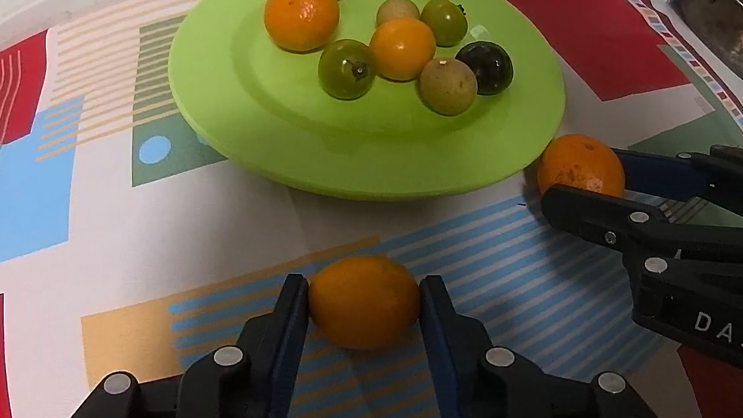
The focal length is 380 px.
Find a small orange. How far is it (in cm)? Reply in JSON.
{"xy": [364, 300], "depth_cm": 10.3}
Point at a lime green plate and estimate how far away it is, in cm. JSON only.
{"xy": [257, 114], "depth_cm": 16.2}
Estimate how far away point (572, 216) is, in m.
0.132
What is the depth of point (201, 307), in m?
0.126
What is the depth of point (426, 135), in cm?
17.0
